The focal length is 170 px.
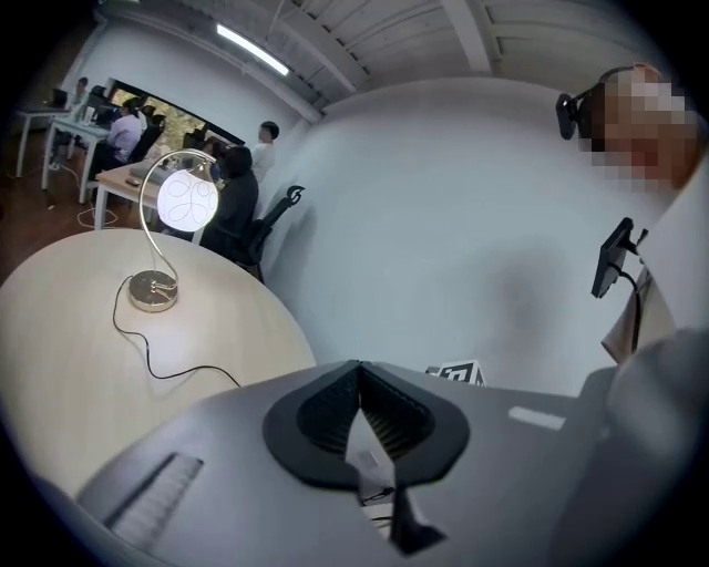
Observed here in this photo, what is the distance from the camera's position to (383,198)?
93.4 cm

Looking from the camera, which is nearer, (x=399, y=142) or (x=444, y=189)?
(x=444, y=189)

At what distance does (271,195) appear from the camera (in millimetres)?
2210

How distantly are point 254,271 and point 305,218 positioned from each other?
0.979 metres

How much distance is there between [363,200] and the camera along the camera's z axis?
40.47 inches

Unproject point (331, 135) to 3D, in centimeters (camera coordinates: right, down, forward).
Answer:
(-30.8, -176.5, 162.9)

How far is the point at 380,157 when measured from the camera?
40.73 inches

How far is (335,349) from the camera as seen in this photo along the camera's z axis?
0.901 metres

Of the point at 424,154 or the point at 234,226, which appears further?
the point at 234,226

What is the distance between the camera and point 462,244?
0.627 metres

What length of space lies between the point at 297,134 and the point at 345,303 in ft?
10.701

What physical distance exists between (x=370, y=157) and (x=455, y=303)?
1177 millimetres

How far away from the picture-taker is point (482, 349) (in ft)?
1.643

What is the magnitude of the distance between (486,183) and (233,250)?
66.58 inches

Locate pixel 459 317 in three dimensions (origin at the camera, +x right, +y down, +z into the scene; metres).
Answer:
(0.391, 0.136, 0.580)

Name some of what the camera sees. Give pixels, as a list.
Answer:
- lamp globe (186,198)

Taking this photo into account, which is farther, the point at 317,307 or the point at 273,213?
the point at 273,213

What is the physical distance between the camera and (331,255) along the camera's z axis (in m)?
1.091
